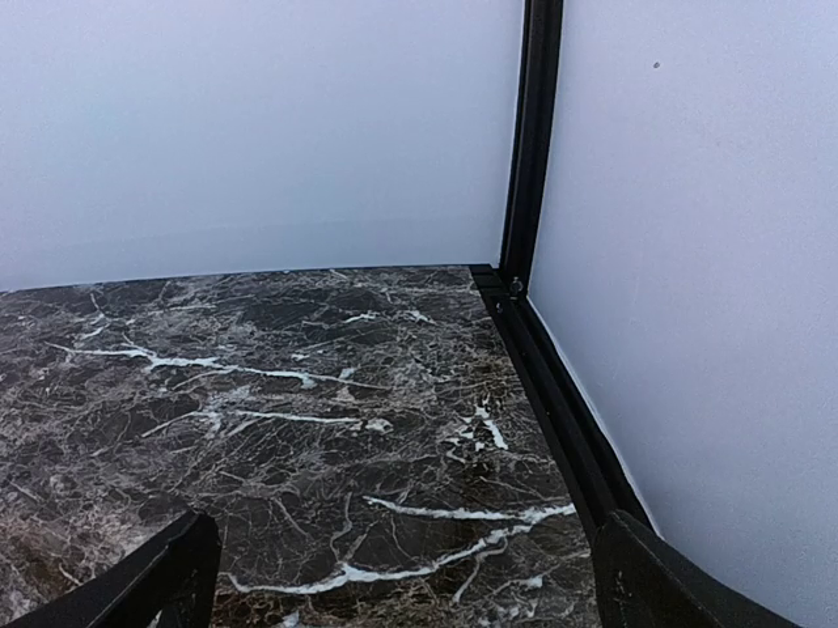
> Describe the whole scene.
A dark, marble-patterned surface with pale veins is bordered by plain, bluish-white panels at the back and on the right. Black framing runs up the corner and along the right edge of the surface. Two dark gripper fingers reach in at the bottom, and no loose objects are on the surface.
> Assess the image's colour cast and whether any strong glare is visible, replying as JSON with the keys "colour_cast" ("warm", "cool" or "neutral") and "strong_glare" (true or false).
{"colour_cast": "cool", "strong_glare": false}
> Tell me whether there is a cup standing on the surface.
No, there is no cup.
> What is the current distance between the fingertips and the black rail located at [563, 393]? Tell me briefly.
I'd put it at 298 millimeters.
